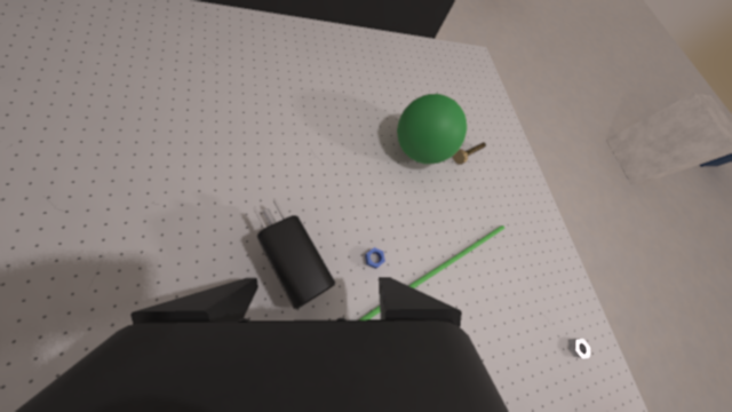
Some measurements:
jaw tips to the nut seen at [379, 254] forward along the tool axis (centimeters): 5.0
the nut seen at [379, 254] left-right relation to gripper: right
Up/down (gripper camera) from the gripper axis to the ball: up
the plug left-right relation to gripper: left
claw alignment to the nut seen at [579, 348] (centimeters): right 20.2 and down 9.2
wrist-cam end effector alignment to the bolt (centimeters): right 11.7 and up 6.0
finger alignment to the surface at [302, 182] (centimeters): left 2.3 and up 4.3
